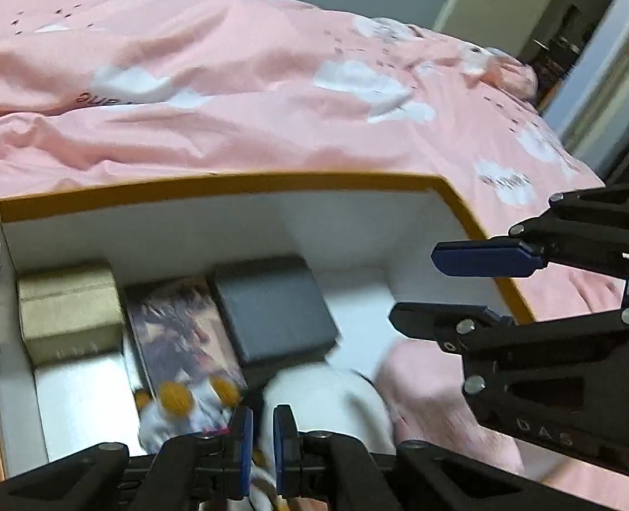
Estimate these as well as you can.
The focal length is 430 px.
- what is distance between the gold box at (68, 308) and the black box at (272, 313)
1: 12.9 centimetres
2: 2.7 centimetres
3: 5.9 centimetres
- 1
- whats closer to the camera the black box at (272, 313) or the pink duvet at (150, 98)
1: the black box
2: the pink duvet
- 1
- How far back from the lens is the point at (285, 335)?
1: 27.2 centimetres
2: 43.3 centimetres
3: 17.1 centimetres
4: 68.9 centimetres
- 1
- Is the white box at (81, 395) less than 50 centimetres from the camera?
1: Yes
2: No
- 1
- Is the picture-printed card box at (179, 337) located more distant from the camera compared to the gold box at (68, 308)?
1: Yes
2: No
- 1
